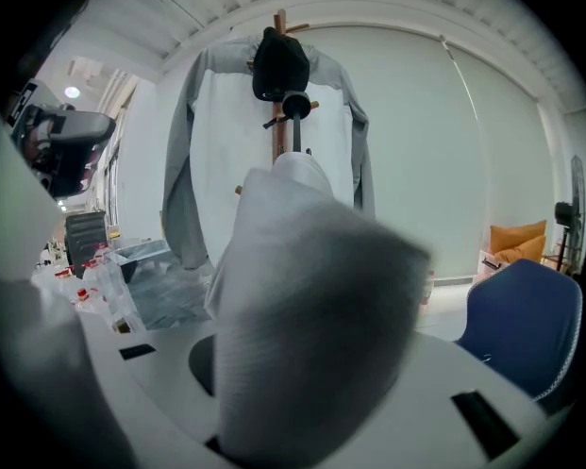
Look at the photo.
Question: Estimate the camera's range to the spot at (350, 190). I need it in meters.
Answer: Approximately 0.353 m

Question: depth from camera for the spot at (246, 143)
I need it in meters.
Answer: Approximately 0.302 m

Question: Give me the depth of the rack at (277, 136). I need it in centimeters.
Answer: Approximately 27.7 cm

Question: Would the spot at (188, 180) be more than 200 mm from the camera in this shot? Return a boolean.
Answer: True

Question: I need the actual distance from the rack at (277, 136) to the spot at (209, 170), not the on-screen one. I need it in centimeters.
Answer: Approximately 16.7 cm

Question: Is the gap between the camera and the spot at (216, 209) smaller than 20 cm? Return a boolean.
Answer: False

